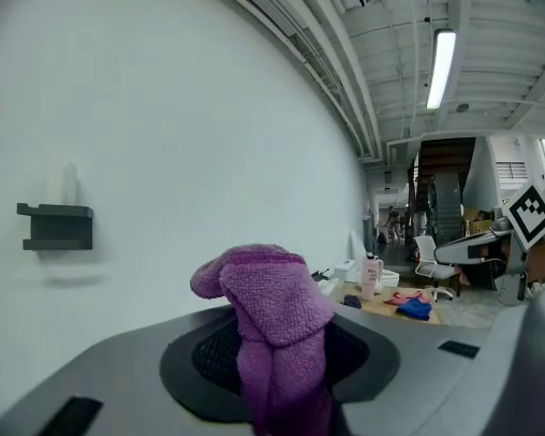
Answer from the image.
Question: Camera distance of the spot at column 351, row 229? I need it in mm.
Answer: Approximately 2005 mm

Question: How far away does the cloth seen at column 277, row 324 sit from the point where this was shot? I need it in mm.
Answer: Approximately 64 mm

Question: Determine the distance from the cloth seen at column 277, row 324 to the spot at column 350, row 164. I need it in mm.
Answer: Approximately 2602 mm

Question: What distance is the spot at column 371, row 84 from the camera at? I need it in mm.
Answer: Approximately 1556 mm

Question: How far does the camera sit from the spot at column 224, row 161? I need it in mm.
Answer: Approximately 569 mm

